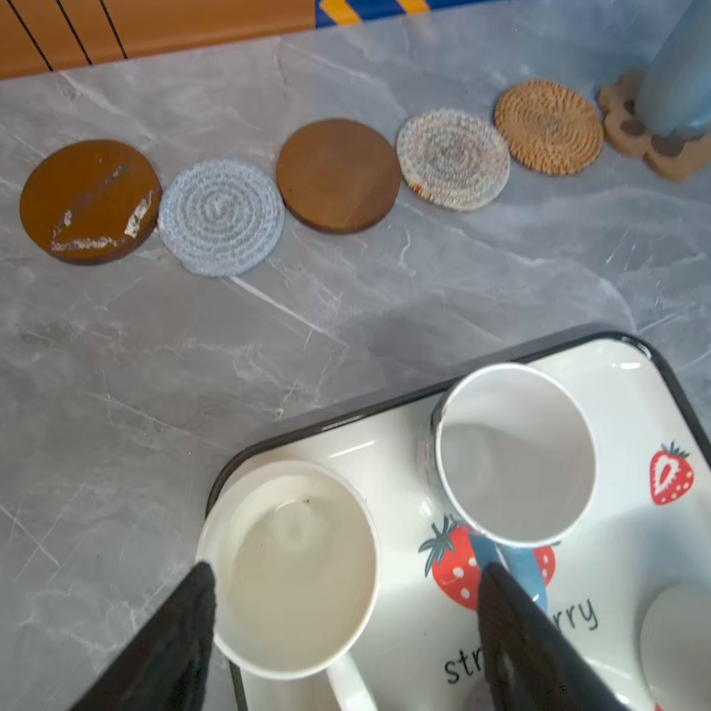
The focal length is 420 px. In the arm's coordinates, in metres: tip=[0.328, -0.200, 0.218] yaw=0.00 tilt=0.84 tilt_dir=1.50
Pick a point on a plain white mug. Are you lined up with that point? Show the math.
Plain white mug: pixel (290, 542)
Going straight down, the gripper lands at: (322, 548)
Gap right in the image ~ -0.021 m
Gap up in the image ~ 0.004 m
Image right, in the arm's axes = (cos(yaw), sin(yaw)) = (cos(0.00), sin(0.00)) = (1.000, 0.000)
Image up, in the arm's axes = (-sin(yaw), cos(yaw)) = (0.000, 1.000)
Move = gap right * image right + gap up * image up = -0.021 * (1.000, 0.000) + 0.004 * (0.000, 1.000) = (-0.021, 0.004) m
Goal = tip + move = (0.328, -0.200) + (-0.021, 0.004) = (0.307, -0.196) m
Length of the move = sqrt((-0.021)**2 + 0.004**2) = 0.021 m
Lined up (within 0.02 m)? 0.021 >= 0.02, so no
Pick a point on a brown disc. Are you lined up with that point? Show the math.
Brown disc: pixel (91, 192)
Going straight down, the gripper lands at: (322, 548)
Gap right in the image ~ -0.193 m
Gap up in the image ~ 0.255 m
Image right, in the arm's axes = (cos(yaw), sin(yaw)) = (cos(0.00), sin(0.00)) = (1.000, 0.000)
Image up, in the arm's axes = (-sin(yaw), cos(yaw)) = (0.000, 1.000)
Move = gap right * image right + gap up * image up = -0.193 * (1.000, 0.000) + 0.255 * (0.000, 1.000) = (-0.193, 0.255) m
Goal = tip + move = (0.328, -0.200) + (-0.193, 0.255) = (0.135, 0.055) m
Length of the move = sqrt((-0.193)**2 + 0.255**2) = 0.320 m
Lined up (within 0.02 m)? 0.320 >= 0.02, so no
